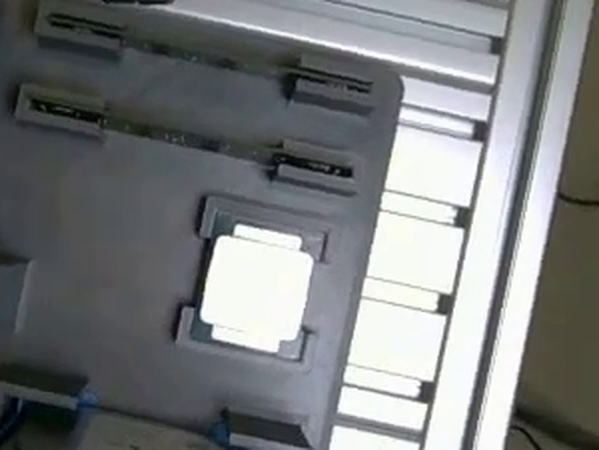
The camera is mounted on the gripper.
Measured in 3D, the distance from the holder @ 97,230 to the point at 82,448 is 4 in.
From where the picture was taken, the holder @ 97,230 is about 13 in away.
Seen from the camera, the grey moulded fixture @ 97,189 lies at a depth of 13 in.
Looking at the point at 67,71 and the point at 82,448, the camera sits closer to the point at 82,448.
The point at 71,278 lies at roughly 13 in from the camera.
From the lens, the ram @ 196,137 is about 13 in away.
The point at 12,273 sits 12 in from the camera.
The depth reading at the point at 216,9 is 14 in.
